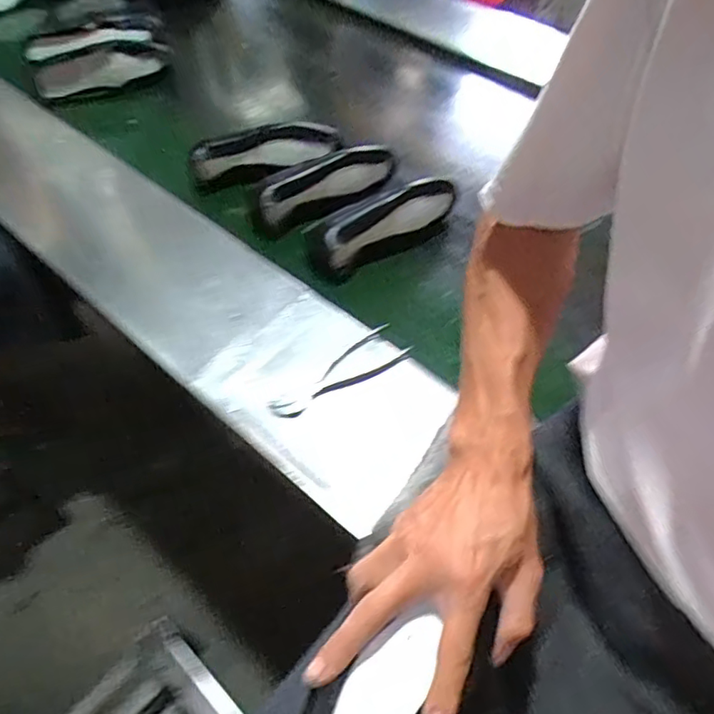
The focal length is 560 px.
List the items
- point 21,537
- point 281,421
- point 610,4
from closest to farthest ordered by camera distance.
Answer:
point 610,4
point 281,421
point 21,537

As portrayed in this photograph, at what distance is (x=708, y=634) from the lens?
0.36 meters

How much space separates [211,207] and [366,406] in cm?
47.7

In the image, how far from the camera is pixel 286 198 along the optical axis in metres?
0.93

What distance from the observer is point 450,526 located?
373 mm

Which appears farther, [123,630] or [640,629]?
[123,630]

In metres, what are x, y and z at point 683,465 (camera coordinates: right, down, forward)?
(0.198, 0.066, 0.337)

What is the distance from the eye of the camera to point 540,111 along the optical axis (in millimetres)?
350

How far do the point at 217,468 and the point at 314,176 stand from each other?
702mm

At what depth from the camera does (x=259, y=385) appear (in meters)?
0.73

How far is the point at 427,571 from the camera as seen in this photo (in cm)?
35.9

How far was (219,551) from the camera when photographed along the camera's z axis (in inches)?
52.88

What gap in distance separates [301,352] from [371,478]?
19.8cm

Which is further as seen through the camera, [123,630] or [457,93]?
[123,630]

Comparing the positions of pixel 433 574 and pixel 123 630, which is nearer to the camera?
pixel 433 574

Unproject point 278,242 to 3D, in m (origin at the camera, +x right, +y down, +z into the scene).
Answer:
(-0.127, -0.186, 0.921)

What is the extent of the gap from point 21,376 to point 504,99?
1100mm

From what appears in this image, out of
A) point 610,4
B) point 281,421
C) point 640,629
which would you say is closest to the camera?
point 610,4

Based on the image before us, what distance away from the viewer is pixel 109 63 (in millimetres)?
1226

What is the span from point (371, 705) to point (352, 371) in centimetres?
44.2

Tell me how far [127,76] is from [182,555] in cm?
109.5

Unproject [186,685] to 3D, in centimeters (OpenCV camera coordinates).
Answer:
(-27.7, 53.6, 93.6)

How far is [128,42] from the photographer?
45.81 inches
